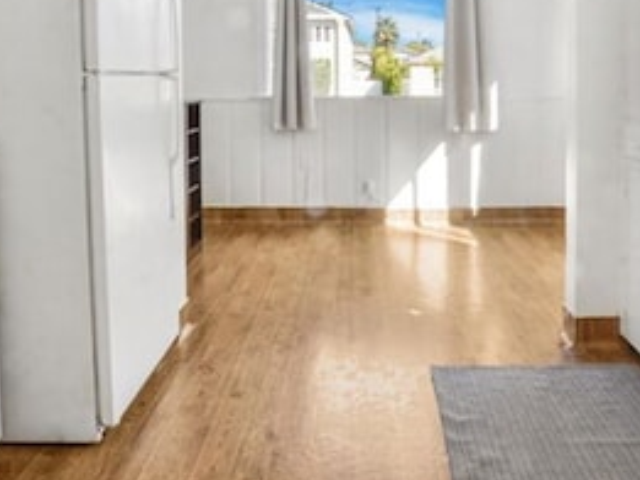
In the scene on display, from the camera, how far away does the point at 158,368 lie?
323 cm

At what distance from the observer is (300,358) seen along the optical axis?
3.32 m

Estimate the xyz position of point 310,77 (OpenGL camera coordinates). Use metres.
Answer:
(-0.07, 1.22, -6.17)

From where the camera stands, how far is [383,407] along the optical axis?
2832mm

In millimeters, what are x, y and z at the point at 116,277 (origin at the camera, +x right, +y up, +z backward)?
(-614, -107, -2616)

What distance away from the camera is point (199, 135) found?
5999 millimetres

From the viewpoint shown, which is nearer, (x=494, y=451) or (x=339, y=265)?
(x=494, y=451)

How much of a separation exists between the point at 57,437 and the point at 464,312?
6.56 feet

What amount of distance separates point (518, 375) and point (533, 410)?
32cm

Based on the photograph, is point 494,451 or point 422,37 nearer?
point 494,451

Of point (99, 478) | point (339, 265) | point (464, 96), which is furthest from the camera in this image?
point (464, 96)

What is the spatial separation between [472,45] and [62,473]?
449 centimetres

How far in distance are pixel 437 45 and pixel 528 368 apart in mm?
3743

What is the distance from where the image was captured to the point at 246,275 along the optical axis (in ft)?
15.6

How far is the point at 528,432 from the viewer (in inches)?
103

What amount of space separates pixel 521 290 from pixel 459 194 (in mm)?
2103

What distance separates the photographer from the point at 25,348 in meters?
2.57

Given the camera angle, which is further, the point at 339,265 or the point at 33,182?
the point at 339,265

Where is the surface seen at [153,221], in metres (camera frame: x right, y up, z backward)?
(-0.58, 0.07, -3.01)

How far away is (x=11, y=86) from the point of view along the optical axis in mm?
2441

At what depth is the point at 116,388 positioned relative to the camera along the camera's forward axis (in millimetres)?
2651

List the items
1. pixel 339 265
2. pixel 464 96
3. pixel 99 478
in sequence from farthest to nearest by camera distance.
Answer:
pixel 464 96
pixel 339 265
pixel 99 478

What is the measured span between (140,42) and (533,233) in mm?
3830
